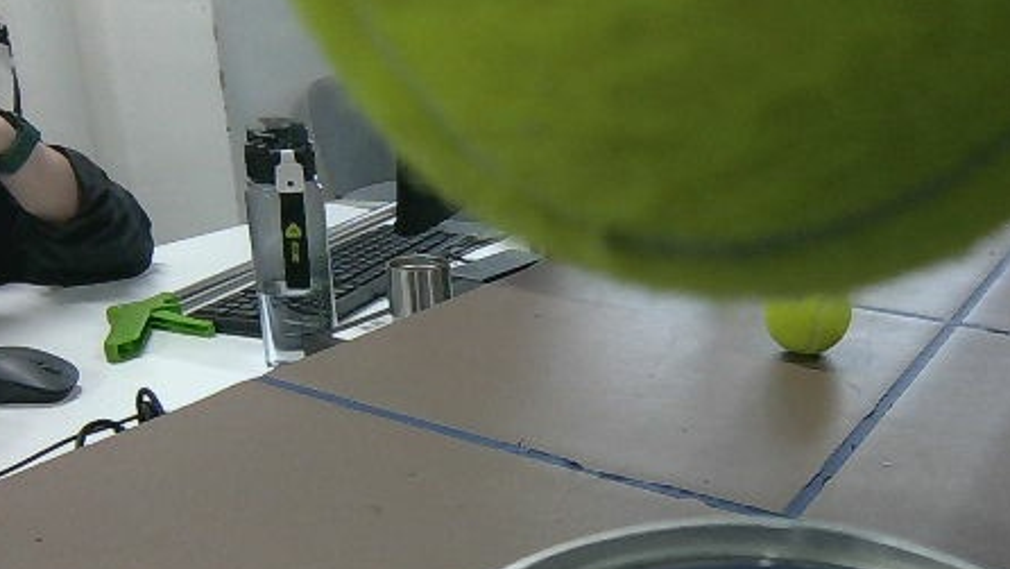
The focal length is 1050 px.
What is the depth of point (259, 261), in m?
0.969
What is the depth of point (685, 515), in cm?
57.5
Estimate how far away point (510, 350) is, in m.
0.812
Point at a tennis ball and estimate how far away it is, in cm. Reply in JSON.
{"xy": [809, 325], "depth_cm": 78.3}
